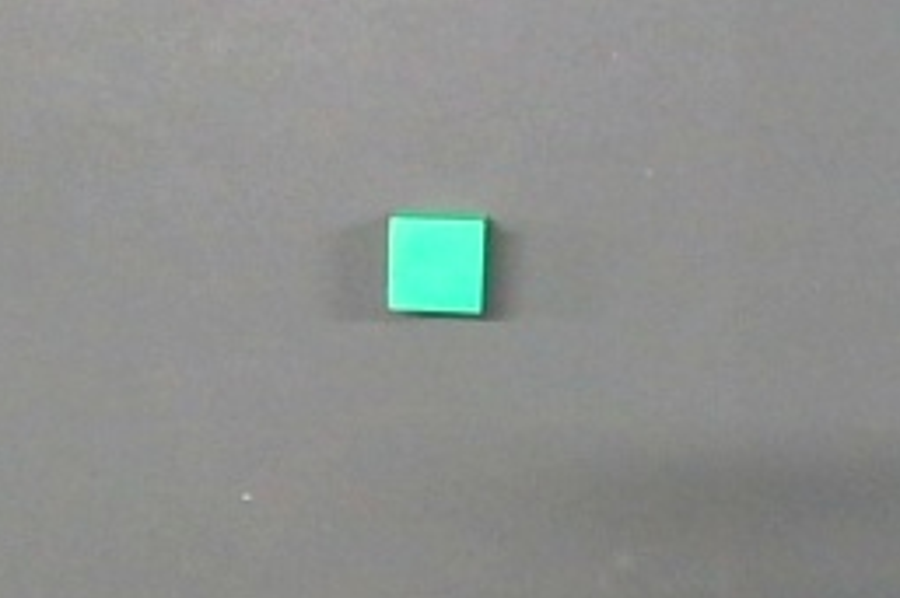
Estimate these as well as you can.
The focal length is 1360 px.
- I'm wondering whether the green cube is less wide than 20 millimetres.
(A) Yes
(B) No
- (B)
